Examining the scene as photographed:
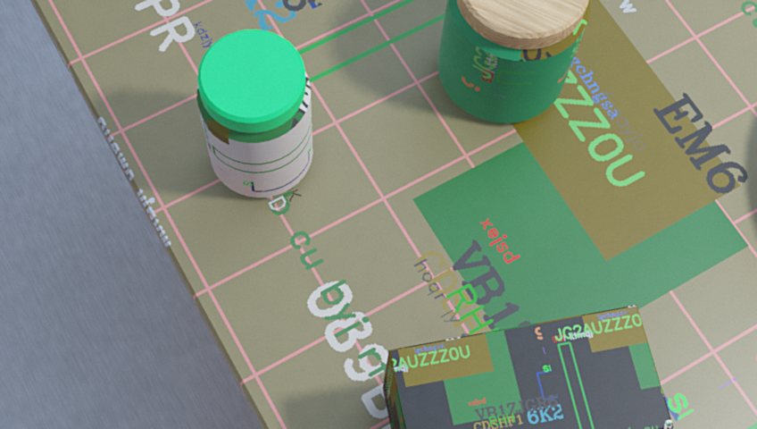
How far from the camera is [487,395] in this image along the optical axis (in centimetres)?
54.5

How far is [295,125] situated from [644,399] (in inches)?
8.91

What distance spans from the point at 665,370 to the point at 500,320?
9.6cm

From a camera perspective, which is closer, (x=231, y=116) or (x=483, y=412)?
(x=483, y=412)

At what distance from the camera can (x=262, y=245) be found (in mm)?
652

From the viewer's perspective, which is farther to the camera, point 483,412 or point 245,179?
point 245,179

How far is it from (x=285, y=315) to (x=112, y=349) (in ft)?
2.307

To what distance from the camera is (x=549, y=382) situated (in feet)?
1.801

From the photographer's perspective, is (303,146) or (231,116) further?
(303,146)

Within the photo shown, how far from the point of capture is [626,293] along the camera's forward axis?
0.649m

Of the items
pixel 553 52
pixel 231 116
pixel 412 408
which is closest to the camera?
pixel 412 408

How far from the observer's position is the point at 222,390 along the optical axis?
4.174ft

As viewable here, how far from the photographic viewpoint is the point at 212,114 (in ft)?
1.928

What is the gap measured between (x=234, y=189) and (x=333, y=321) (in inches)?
3.82

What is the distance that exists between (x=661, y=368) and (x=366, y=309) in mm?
168

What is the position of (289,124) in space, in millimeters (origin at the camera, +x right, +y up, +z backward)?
(-47, 47, -596)

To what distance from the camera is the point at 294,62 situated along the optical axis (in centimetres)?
59.0

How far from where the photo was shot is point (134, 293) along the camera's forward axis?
1.313 metres

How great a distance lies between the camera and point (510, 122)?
0.683 metres

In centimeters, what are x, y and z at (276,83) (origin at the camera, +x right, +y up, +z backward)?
(-5.3, 6.8, -58.5)

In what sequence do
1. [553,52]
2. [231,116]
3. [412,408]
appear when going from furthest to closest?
[553,52] → [231,116] → [412,408]

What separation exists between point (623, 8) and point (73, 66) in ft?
1.145

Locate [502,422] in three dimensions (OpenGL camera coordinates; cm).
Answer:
(5.9, -9.9, -54.0)
